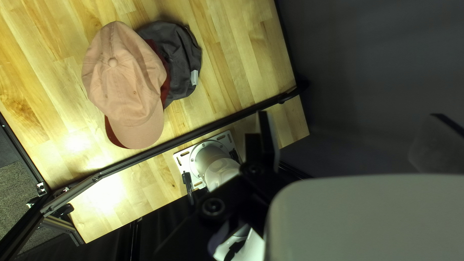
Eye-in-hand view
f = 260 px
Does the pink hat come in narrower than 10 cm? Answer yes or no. no
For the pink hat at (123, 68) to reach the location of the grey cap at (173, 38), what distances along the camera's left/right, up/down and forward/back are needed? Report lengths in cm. right: 8.0, then up: 9.6, then forward: 9.3
